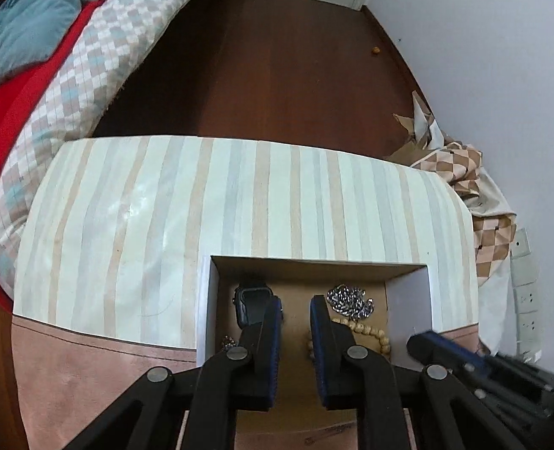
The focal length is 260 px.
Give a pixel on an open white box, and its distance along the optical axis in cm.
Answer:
(205, 308), 15.0 cm

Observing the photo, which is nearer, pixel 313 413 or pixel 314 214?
pixel 313 413

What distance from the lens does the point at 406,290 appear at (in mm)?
209

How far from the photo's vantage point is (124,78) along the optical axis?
357 millimetres

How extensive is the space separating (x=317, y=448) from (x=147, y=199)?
0.299 metres

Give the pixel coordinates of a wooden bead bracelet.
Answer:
(369, 331)

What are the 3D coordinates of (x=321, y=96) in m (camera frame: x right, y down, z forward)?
(0.177, -0.534, 0.970)

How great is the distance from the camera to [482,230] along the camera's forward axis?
0.564m

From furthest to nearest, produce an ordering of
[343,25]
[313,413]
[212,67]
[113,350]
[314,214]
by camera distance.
[343,25], [212,67], [314,214], [113,350], [313,413]

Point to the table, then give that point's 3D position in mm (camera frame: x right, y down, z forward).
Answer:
(249, 202), at (-28, -22, 256)

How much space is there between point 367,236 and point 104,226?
0.276 m

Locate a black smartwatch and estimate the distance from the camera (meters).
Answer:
(251,303), 0.178 meters

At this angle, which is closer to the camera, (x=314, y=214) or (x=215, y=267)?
(x=215, y=267)

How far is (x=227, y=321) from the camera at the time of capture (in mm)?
211

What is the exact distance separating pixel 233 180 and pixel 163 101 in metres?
0.807

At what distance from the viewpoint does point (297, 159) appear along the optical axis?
0.932ft

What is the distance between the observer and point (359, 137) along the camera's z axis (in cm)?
91.9

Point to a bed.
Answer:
(92,54)

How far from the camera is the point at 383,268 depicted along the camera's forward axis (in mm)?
189

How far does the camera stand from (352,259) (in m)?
0.253

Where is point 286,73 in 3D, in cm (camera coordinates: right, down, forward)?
(3.4, -65.6, 99.0)

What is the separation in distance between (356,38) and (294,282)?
165.9 centimetres
